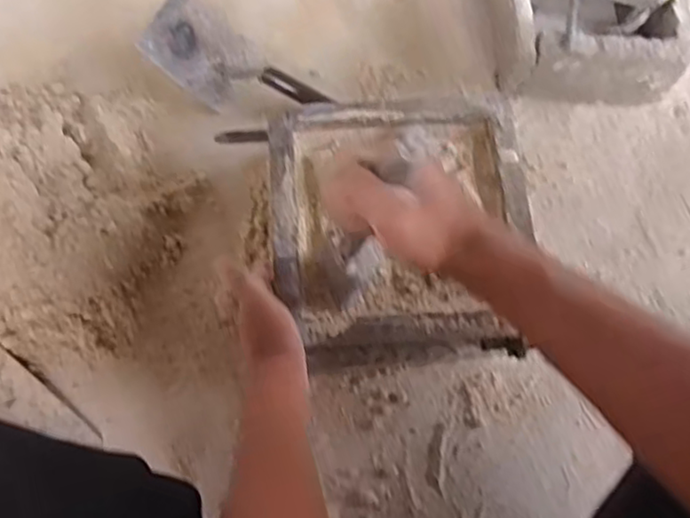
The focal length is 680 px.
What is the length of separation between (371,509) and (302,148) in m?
0.365

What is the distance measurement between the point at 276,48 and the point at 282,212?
0.312 meters

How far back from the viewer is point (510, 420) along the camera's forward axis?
71.3 centimetres

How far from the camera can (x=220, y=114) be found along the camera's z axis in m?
0.800

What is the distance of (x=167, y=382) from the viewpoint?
0.707 m

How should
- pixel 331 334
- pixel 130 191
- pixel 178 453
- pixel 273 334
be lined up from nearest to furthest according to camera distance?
pixel 273 334
pixel 331 334
pixel 178 453
pixel 130 191

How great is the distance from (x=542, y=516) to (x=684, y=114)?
50.4 cm

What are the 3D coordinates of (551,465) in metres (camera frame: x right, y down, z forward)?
(0.204, 0.205, 0.700)

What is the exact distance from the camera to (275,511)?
363 millimetres

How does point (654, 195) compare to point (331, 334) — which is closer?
point (331, 334)

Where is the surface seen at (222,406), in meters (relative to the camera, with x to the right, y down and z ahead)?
(-0.128, 0.154, 0.706)

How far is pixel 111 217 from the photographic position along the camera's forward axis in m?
0.723

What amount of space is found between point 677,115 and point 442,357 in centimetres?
42.2

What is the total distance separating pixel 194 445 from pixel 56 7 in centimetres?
61.7

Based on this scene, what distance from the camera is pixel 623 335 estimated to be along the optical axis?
0.350 metres

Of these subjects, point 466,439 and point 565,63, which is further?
point 565,63

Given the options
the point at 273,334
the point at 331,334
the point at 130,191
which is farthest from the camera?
the point at 130,191

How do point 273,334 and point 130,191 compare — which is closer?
point 273,334

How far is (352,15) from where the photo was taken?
878mm

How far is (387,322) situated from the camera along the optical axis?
618mm

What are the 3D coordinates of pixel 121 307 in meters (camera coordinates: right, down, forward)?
(-0.240, 0.053, 0.714)

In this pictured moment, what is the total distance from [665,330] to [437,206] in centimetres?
13.1

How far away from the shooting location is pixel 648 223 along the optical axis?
0.803 m
